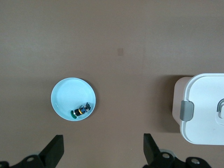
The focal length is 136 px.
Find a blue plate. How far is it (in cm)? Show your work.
Position in the image: (66, 94)
Endpoints: (57, 83), (89, 115)
Size in the image = √((89 - 57)² + (115 - 83)²) = 45 px
Physical size ≈ 18.3 cm
Distance = focal length · physical size / size in the image = 136 · 18.3 / 45 = 55.3 cm
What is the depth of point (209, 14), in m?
0.518
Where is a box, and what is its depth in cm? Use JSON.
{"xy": [203, 112], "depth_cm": 42.8}
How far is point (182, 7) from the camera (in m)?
0.514
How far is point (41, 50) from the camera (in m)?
0.539
